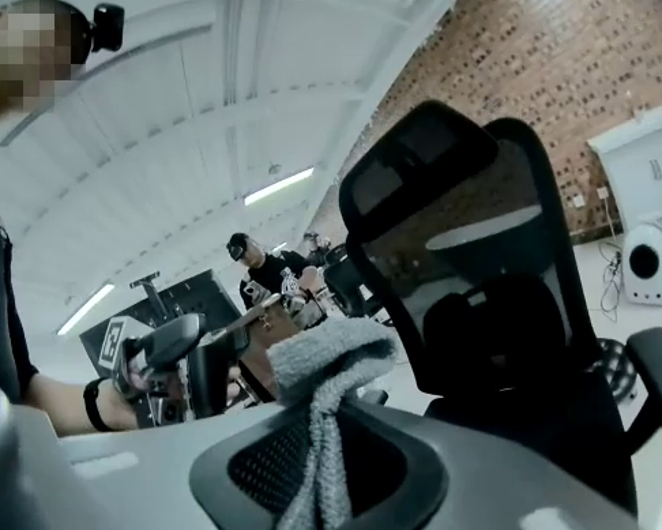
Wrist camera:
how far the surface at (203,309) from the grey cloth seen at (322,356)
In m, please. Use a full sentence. Taking depth into account, the surface at (203,309) and the grey cloth seen at (322,356) are 1.71 m apart.
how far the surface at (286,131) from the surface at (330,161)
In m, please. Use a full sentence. Taking depth into account, the surface at (286,131) and the surface at (330,161) are 1.23 m apart.
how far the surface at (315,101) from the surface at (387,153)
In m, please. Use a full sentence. Taking depth into account, the surface at (315,101) and the surface at (387,153) are 2.57 m apart.
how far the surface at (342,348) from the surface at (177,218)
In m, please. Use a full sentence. Taking depth into account, the surface at (342,348) and the surface at (177,218) are 3.37 m apart.
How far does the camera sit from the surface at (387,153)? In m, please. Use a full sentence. Relative to the camera, the surface at (387,153) sits at a depth of 0.42 m.
